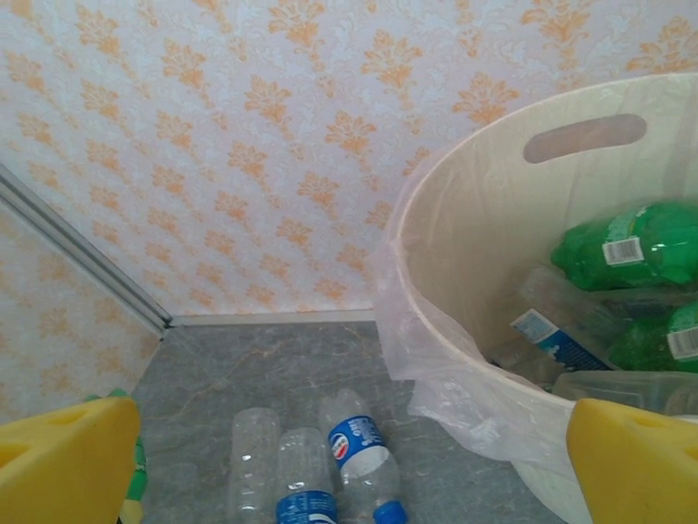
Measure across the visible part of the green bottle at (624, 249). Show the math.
Physical span ≈ 5.9 cm
Opposite edges: (623, 213), (627, 287)
Span in the image = √((627 - 623)² + (287 - 213)²) = 74 px
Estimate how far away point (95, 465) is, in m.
0.08
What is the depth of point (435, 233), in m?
0.34
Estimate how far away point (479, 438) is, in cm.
22.6
